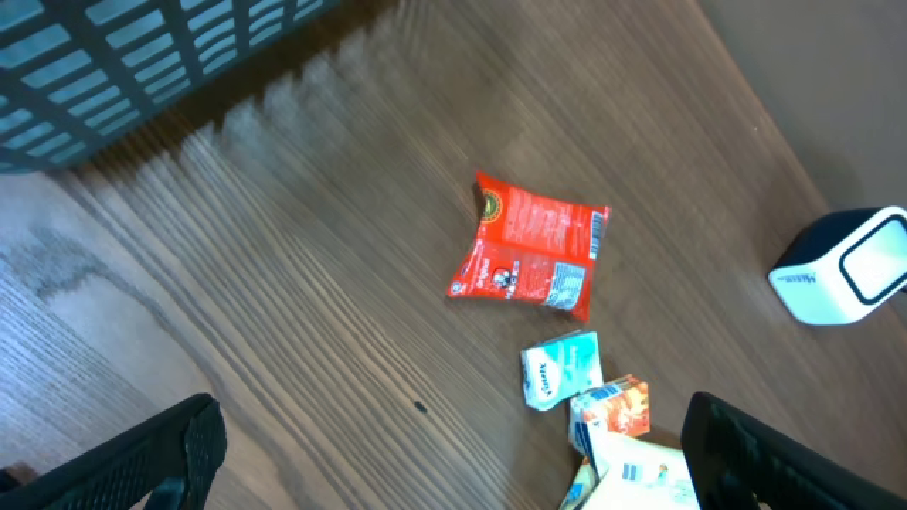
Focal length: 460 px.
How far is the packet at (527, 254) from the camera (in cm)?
38.7
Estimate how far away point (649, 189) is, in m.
0.475
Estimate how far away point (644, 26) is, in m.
0.484
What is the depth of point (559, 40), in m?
0.449
